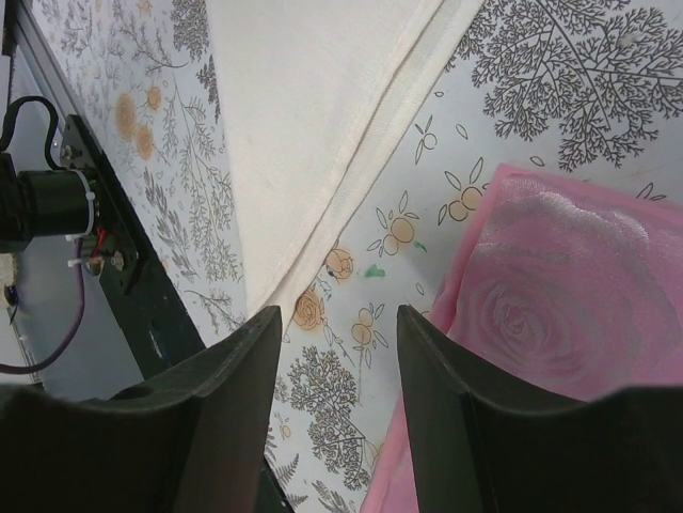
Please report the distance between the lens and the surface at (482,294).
6.2 in
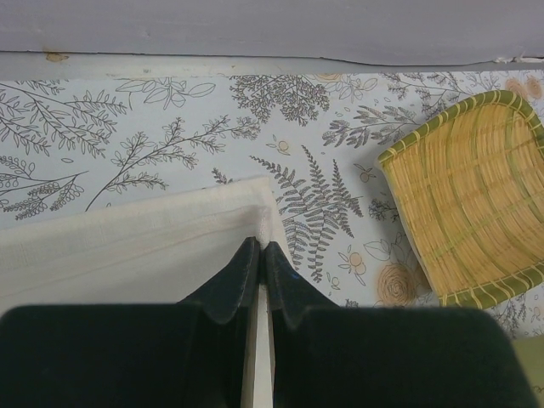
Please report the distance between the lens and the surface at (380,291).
9.9 in
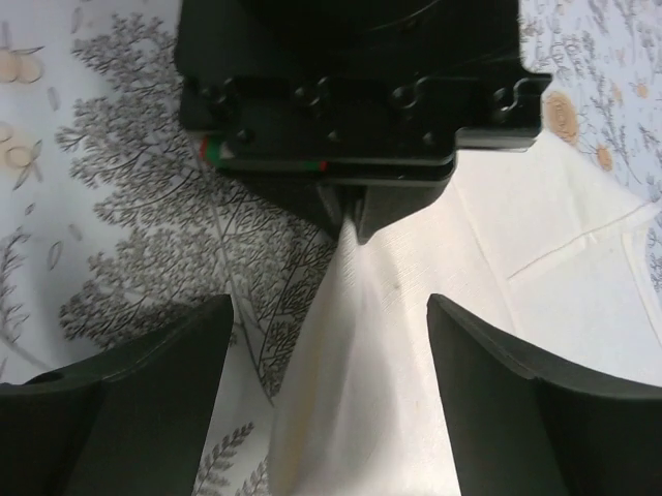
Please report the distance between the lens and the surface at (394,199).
4.4 in
